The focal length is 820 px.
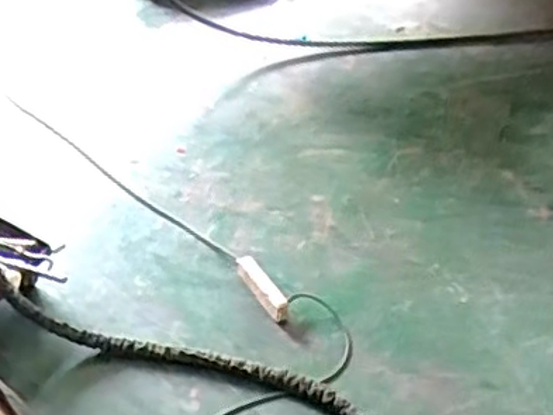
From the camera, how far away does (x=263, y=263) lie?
1.953 metres

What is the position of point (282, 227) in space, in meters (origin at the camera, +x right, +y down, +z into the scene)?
(0.012, 0.051, 2.089)

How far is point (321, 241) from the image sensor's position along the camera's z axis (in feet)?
6.780

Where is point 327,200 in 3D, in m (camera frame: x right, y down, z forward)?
(0.129, -0.016, 2.194)

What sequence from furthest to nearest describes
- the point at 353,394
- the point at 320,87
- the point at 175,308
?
the point at 320,87, the point at 175,308, the point at 353,394

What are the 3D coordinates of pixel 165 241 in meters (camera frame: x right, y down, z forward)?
(-0.278, 0.084, 2.047)

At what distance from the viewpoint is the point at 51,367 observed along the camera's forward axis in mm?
1705

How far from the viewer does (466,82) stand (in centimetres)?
260.6

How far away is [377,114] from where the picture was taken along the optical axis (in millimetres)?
2512

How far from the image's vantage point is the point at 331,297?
1.906m

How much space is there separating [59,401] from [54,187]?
0.604 m

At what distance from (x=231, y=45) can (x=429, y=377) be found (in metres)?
1.263

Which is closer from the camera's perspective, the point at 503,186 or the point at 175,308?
the point at 175,308

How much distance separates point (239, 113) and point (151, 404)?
1.048 meters

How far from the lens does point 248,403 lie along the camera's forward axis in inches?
66.00

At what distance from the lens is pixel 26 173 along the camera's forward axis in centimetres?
200.2

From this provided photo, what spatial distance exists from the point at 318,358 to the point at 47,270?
622mm

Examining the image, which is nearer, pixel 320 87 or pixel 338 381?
pixel 338 381

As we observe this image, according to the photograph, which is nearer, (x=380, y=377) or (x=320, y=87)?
(x=380, y=377)

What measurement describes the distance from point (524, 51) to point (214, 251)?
123.0 centimetres

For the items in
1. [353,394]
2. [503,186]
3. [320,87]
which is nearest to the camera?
[353,394]

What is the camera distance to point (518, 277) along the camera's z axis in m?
1.991

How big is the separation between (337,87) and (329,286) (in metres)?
0.843
